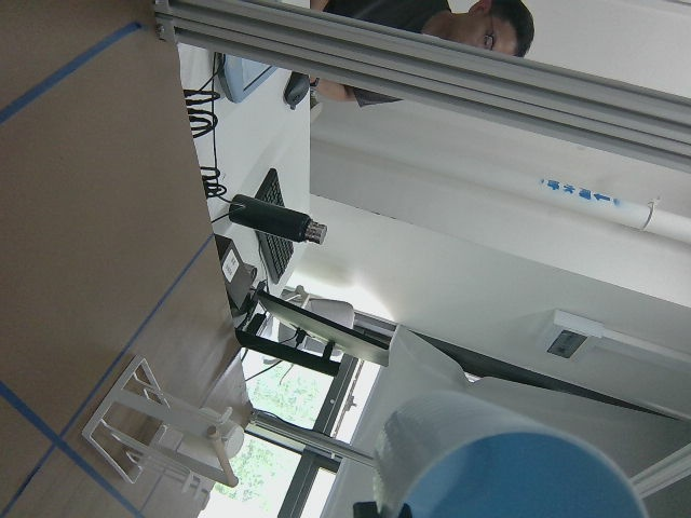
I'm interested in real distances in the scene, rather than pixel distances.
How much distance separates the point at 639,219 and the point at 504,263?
65.5 centimetres

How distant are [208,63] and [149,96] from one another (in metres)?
0.326

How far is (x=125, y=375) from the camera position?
2.451 feet

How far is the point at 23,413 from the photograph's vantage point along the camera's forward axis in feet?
1.852

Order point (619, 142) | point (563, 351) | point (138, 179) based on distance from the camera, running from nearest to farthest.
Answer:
point (619, 142) < point (138, 179) < point (563, 351)

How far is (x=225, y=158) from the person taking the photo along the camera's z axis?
3.513ft

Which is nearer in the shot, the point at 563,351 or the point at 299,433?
the point at 299,433

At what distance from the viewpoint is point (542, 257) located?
2.376 metres

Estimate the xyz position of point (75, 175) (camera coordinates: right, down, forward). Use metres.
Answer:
(-0.287, -0.092, 0.531)

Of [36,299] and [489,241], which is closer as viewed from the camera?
[36,299]

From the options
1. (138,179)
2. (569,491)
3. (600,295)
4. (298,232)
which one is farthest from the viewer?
(600,295)

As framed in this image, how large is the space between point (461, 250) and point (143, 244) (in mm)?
1980

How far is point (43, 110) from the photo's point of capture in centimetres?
46.7

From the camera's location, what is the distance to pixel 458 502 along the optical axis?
0.229m

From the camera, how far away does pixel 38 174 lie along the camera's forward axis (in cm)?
48.4

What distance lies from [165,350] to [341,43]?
0.586m

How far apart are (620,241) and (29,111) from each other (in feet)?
8.410

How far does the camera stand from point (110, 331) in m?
0.681

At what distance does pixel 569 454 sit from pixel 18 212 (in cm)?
50.2

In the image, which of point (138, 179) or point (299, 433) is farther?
point (299, 433)

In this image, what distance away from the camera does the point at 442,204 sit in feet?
8.343

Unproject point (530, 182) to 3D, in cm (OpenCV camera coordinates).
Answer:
(90.2, -38.6, 245.5)

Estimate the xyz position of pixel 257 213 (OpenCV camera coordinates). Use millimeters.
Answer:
(-203, -112, 1151)
